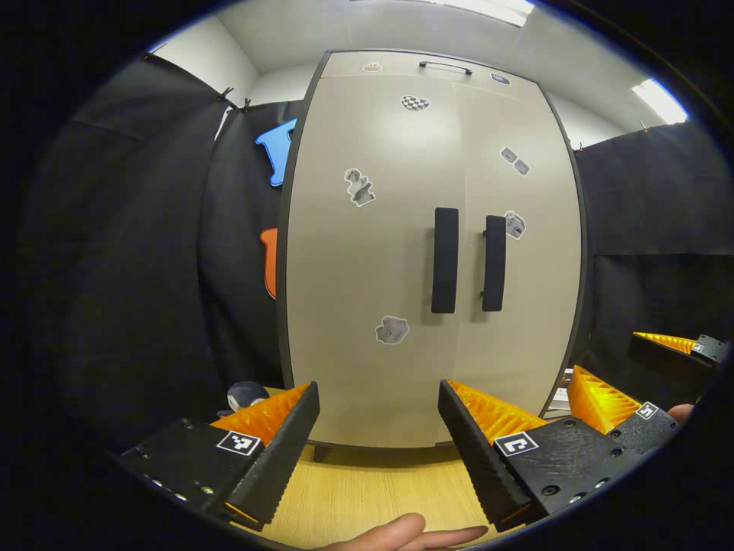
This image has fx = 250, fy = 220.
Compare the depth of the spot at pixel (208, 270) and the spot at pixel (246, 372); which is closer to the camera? spot at pixel (208, 270)
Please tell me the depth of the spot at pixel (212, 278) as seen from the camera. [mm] 780
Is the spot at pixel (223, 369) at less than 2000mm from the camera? yes
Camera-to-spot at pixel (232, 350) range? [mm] 863
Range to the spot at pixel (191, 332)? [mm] 698
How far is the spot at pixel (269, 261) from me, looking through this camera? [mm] 851
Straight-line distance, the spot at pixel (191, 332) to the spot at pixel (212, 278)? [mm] 240
